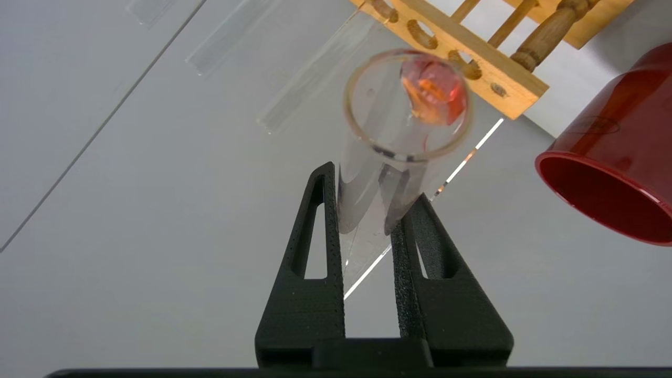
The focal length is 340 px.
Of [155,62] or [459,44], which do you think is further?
[155,62]

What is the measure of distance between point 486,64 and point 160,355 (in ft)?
1.654

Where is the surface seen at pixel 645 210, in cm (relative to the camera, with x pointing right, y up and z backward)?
(19.5, -1.5, -20.9)

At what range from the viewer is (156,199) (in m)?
0.452

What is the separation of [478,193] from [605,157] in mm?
217

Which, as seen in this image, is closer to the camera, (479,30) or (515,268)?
(479,30)

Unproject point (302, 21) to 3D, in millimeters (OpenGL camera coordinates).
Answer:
(-39, 213, -436)

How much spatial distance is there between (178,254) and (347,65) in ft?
1.082

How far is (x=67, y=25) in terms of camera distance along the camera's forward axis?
470mm

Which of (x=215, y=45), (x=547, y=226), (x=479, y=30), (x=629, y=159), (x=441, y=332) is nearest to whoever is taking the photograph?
(x=441, y=332)

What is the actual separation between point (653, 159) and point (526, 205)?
0.733 feet

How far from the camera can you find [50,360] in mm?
457

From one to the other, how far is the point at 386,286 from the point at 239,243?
19.1cm

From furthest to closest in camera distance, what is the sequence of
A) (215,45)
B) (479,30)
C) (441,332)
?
(215,45) > (479,30) > (441,332)

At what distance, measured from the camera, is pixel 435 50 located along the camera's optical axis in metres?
0.201

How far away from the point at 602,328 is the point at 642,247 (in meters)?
0.096

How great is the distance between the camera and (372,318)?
1.304 feet

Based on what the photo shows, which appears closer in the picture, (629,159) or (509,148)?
(629,159)

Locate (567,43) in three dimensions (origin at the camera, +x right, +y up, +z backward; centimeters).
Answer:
(17.4, 10.6, -24.9)

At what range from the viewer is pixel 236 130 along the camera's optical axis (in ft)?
1.442

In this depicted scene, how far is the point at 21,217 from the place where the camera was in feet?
1.515

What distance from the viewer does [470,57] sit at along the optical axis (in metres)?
0.186

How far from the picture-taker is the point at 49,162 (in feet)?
1.515
